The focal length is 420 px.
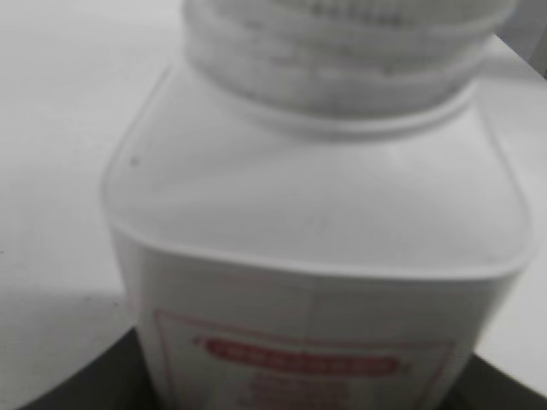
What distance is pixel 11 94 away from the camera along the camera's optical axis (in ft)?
0.752

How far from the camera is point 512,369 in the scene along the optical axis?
137 millimetres

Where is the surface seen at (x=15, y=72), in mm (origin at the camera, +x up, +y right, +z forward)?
(69, -150, 246)

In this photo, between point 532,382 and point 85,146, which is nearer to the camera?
point 532,382

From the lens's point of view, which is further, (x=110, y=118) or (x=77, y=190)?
(x=110, y=118)

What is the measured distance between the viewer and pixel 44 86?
9.41 inches

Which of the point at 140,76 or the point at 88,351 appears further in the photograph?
the point at 140,76

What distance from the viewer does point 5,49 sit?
265 mm

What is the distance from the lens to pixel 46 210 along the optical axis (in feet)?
0.548

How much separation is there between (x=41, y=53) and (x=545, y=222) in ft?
0.993

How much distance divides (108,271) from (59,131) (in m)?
0.095

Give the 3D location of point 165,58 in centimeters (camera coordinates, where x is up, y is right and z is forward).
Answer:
(8.9, -7.2, 28.3)

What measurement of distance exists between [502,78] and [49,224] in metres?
0.324

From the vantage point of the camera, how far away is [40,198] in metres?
0.172

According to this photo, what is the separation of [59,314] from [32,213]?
0.170ft

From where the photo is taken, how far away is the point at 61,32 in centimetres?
29.4

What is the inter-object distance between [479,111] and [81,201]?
24.3 cm

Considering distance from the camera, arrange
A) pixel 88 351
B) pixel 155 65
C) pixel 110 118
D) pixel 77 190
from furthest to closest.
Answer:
pixel 155 65
pixel 110 118
pixel 77 190
pixel 88 351

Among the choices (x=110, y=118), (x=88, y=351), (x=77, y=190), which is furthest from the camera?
(x=110, y=118)

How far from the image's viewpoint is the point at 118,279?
14.7 cm

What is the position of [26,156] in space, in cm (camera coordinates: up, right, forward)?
(1.5, -11.1, 19.2)

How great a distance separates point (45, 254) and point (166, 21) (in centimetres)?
23.6

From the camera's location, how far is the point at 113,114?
225 millimetres
